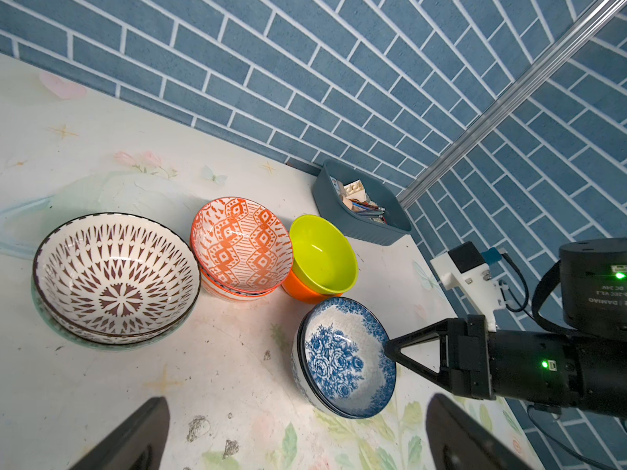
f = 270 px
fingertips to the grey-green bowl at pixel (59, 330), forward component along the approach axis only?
7.7 cm
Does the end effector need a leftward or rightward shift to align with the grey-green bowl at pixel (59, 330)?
left
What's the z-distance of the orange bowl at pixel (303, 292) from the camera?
34.5 cm
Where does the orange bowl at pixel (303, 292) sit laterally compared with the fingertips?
right 0.9 cm
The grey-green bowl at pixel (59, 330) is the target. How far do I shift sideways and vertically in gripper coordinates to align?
left 16.2 cm and down 4.1 cm
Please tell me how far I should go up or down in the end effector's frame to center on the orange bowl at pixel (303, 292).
down 11.6 cm
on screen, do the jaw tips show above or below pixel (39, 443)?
above
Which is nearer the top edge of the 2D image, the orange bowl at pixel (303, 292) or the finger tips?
the orange bowl at pixel (303, 292)
